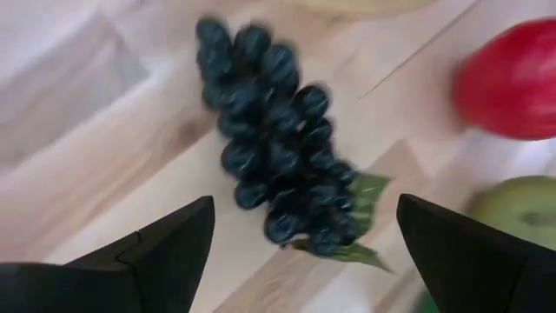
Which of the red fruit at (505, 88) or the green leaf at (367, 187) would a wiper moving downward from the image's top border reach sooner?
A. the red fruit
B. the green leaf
A

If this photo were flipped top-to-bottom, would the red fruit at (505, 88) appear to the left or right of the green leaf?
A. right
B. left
A

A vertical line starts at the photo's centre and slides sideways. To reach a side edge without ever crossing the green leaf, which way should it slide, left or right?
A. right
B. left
B

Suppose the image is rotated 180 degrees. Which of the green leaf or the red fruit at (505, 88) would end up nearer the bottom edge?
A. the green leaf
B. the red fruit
B

